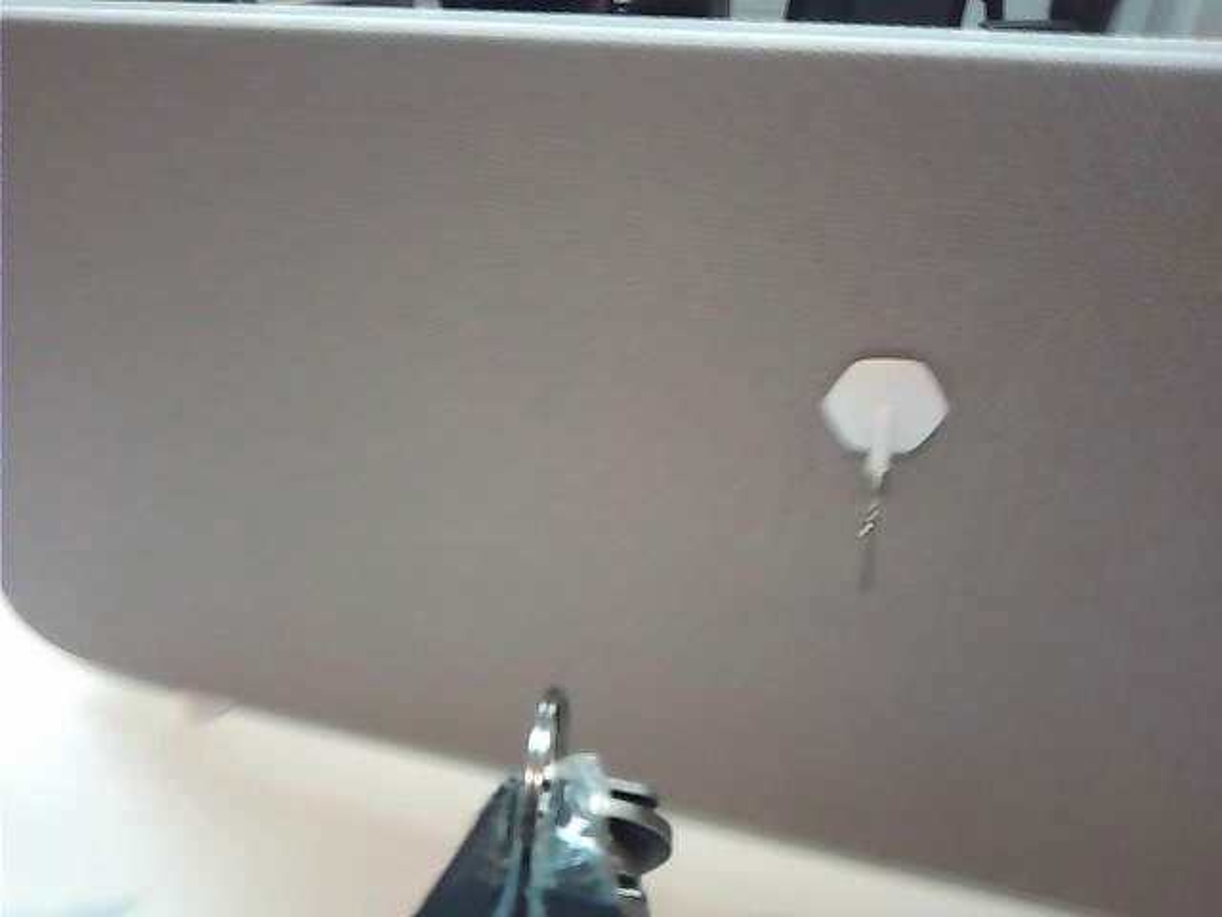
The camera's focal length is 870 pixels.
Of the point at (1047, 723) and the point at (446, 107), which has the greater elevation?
The point at (446, 107) is higher.

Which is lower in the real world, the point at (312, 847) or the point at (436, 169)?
The point at (312, 847) is lower.

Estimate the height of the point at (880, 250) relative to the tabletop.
Its height is 29.9 centimetres.

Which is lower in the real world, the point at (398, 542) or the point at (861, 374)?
The point at (398, 542) is lower.

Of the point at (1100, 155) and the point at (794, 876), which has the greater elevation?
The point at (1100, 155) is higher.

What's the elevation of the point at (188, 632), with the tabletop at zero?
It's 7.4 centimetres up.

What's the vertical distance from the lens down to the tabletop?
The camera is at 39.3 centimetres.

